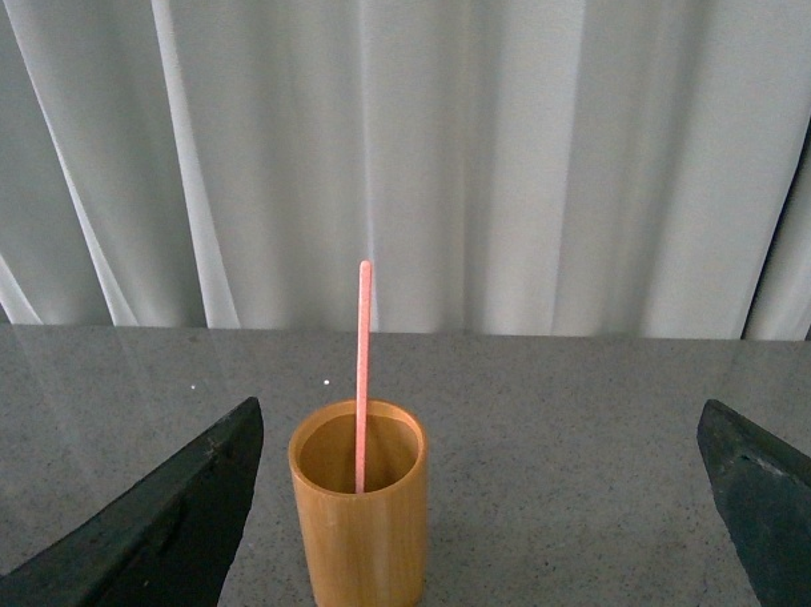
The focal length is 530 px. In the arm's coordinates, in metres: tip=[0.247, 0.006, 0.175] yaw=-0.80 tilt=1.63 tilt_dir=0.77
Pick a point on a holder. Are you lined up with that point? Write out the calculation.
Holder: pixel (361, 514)
Going straight down, the gripper lands: below the picture
Error right in the picture: about -0.048 m
Error up in the picture: about 0.122 m
Picture right, in the arm's axes = (cos(yaw), sin(yaw)) = (cos(-0.80), sin(-0.80)) = (0.697, -0.717)
Picture up, in the arm's axes = (-sin(yaw), cos(yaw)) = (0.717, 0.697)
Move = error right * picture right + error up * picture up = -0.048 * (0.697, -0.717) + 0.122 * (0.717, 0.697) = (0.054, 0.119) m
Goal = tip + move = (0.247, 0.006) + (0.054, 0.119) = (0.301, 0.125) m
Length of the move = sqrt(0.054^2 + 0.119^2) = 0.131 m
Lined up (within 0.02 m)? 0.131 >= 0.02, so no
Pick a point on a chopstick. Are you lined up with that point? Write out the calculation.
Chopstick: pixel (362, 368)
Going straight down, the gripper lands: below the picture
Error right in the picture: about -0.053 m
Error up in the picture: about 0.199 m
Picture right, in the arm's axes = (cos(yaw), sin(yaw)) = (cos(-0.80), sin(-0.80)) = (0.697, -0.717)
Picture up, in the arm's axes = (-sin(yaw), cos(yaw)) = (0.717, 0.697)
Move = error right * picture right + error up * picture up = -0.053 * (0.697, -0.717) + 0.199 * (0.717, 0.697) = (0.106, 0.177) m
Goal = tip + move = (0.247, 0.006) + (0.106, 0.177) = (0.353, 0.183) m
Length of the move = sqrt(0.106^2 + 0.177^2) = 0.206 m
Lined up (within 0.02 m)? 0.206 >= 0.02, so no
